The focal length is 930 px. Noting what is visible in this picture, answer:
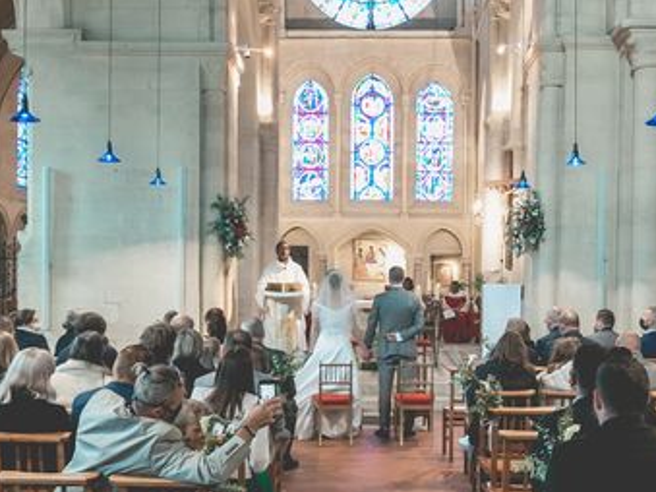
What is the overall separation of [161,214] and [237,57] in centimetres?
327

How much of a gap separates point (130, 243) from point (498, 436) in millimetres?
8735

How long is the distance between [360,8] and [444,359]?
1734 centimetres

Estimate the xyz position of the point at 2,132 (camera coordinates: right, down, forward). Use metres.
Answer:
(-8.93, -3.09, 26.11)

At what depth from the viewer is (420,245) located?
30.5m

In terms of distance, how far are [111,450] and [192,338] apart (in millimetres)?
2818

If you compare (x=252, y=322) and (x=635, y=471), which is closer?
(x=635, y=471)

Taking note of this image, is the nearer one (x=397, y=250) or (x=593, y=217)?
(x=593, y=217)

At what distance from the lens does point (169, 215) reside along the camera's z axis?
1294cm

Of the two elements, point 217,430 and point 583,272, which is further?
point 583,272

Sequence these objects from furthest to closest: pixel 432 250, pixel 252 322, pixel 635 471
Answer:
pixel 432 250, pixel 252 322, pixel 635 471

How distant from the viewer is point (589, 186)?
12.9m

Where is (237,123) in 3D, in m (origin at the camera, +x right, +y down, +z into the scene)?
(-1.49, -2.02, 15.52)

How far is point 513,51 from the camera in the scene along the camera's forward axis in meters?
18.8

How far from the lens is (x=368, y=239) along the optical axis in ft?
102

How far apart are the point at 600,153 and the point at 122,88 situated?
670cm

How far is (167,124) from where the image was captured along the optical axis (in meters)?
13.0

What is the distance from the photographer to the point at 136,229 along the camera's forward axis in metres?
12.9

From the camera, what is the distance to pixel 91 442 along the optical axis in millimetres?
3678

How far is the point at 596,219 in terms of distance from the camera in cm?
1285

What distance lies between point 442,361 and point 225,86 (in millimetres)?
6581

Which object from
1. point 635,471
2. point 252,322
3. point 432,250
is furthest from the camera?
point 432,250

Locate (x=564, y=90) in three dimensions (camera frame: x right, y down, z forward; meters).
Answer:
(3.31, -2.18, 13.00)
